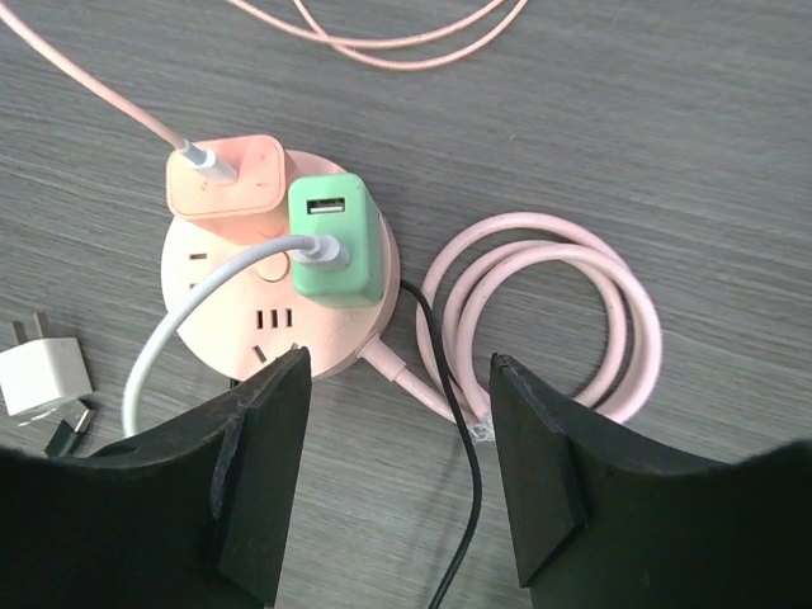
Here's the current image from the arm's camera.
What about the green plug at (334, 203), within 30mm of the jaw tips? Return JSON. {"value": false}
